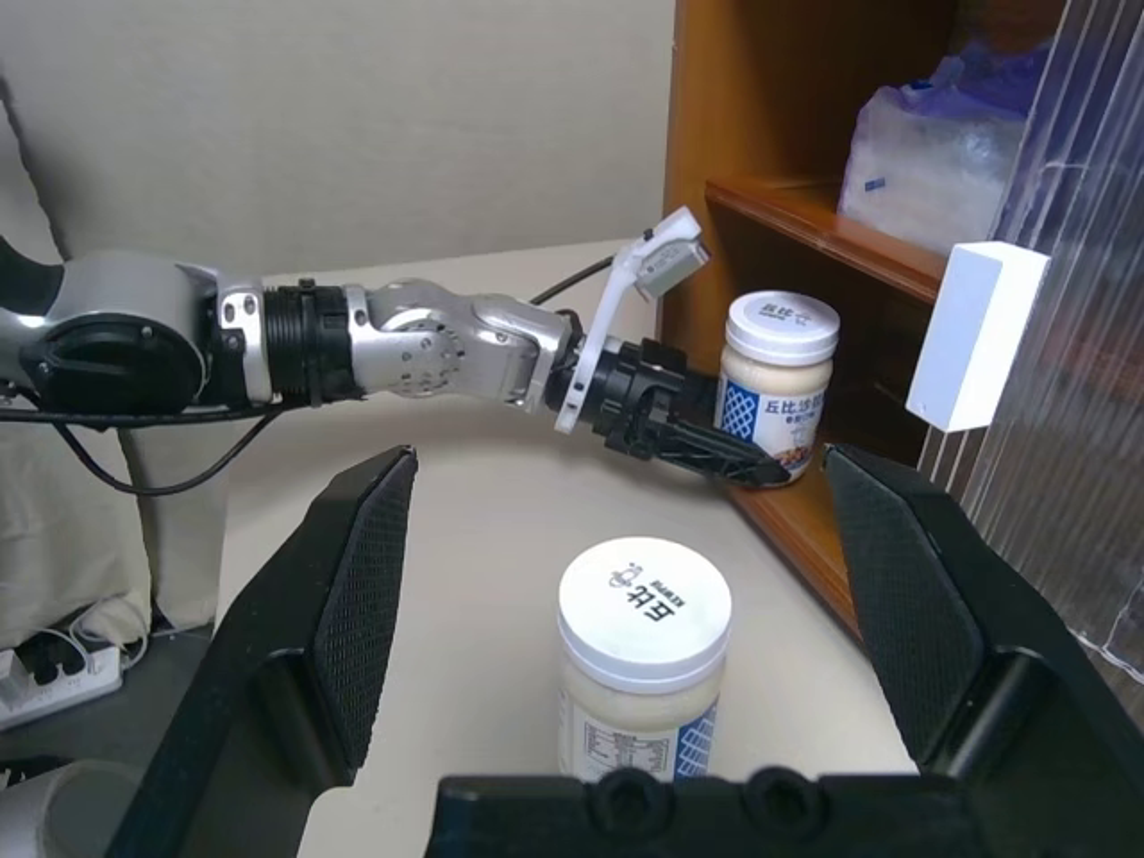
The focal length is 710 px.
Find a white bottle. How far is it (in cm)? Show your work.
Pixel: (646, 603)
Edges: (563, 658), (722, 660)
Apparent span = sqrt((722 - 563)^2 + (660 - 658)^2) = 159 px
Physical span: about 4.7 cm
Distance = focal length * physical span / apparent span = 710 * 4.7 / 159 = 21.0 cm
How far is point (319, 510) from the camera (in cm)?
8.6
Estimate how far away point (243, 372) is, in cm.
32.6
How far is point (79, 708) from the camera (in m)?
1.051
